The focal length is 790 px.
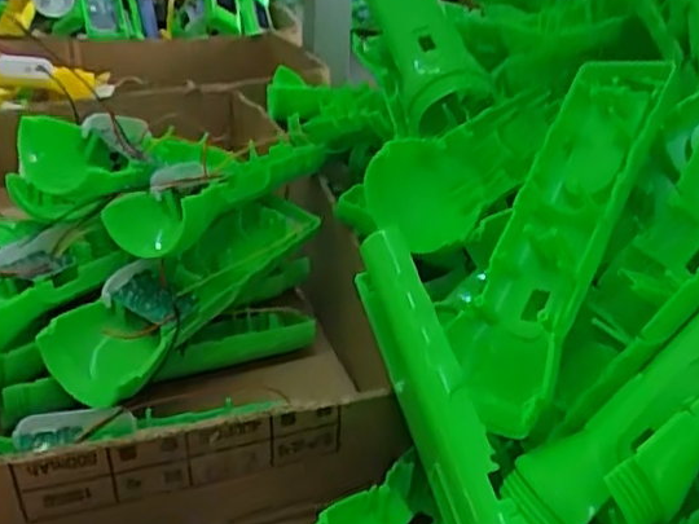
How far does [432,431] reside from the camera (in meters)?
0.293

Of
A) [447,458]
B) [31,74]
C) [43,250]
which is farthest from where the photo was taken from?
[31,74]

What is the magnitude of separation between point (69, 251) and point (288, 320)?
0.119m

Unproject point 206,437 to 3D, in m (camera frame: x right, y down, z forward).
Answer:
(-0.055, 0.067, 0.304)

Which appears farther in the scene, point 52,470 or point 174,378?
point 174,378

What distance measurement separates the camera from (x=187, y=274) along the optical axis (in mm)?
384

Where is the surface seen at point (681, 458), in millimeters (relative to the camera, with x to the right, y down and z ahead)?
(104, 62, 249)

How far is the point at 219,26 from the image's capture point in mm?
896

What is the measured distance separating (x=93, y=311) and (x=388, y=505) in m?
0.159

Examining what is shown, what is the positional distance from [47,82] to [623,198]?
57.8 centimetres

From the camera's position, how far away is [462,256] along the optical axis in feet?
1.365

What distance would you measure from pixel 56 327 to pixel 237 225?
0.114 metres

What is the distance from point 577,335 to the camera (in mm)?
318

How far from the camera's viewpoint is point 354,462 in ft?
1.111

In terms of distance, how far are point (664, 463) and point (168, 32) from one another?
2.700ft

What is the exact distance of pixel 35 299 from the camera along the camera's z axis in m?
0.360

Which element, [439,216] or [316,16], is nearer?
[439,216]

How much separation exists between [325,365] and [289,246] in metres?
0.074

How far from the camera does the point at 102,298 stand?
367mm

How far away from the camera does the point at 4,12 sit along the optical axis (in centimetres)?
82.4

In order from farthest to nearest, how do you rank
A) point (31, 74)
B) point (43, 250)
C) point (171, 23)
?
point (171, 23), point (31, 74), point (43, 250)

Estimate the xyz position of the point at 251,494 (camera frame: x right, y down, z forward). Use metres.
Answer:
(-0.041, 0.097, 0.332)

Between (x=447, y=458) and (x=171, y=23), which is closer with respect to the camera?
(x=447, y=458)
